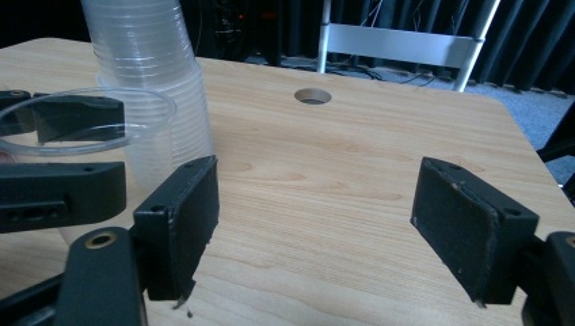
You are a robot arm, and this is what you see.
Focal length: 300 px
What depth does the camera see pixel 373,67 at? No need to be exact.
7 ft
What depth does the camera see pixel 437,82 at? No need to be exact.
6 ft
What depth does the camera see pixel 411,41 at? No need to be exact.
5 ft
